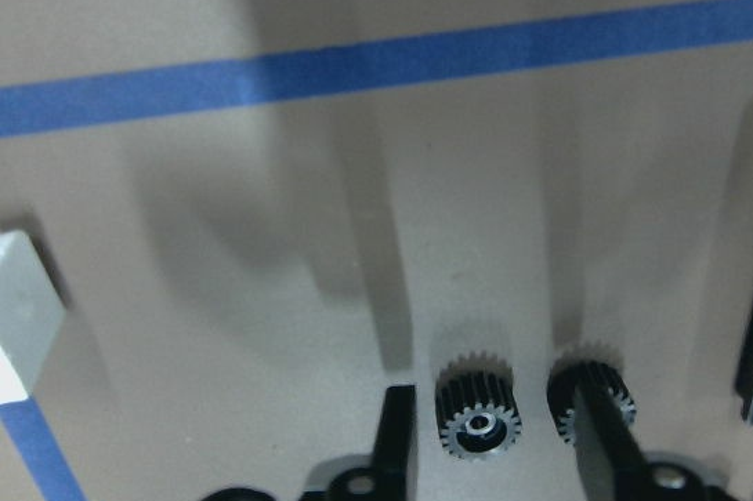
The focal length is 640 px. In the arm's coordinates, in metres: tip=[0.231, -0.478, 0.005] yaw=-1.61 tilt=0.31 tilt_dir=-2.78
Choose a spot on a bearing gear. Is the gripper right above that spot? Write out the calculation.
Bearing gear: at (477, 418)
Spot straight below the gripper: (492, 410)
Offset right in the image ≈ -0.004 m
Offset up in the image ≈ -0.005 m
Image right, in the arm's axes = (cos(yaw), sin(yaw)) = (cos(-1.61), sin(-1.61)) = (-0.039, -0.999)
Image up, in the arm's axes = (-sin(yaw), cos(yaw)) = (0.999, -0.039)
Move = offset right × image right + offset up × image up = -0.004 × (-0.039, -0.999) + (-0.005) × (0.999, -0.039) = (-0.005, 0.004) m
Target = tip + move = (0.231, -0.478) + (-0.005, 0.004) = (0.226, -0.474) m
Length of the move = √((-0.005)² + 0.004²) = 0.006 m
Lined up (within 0.02 m)? 0.006 < 0.02, so yes
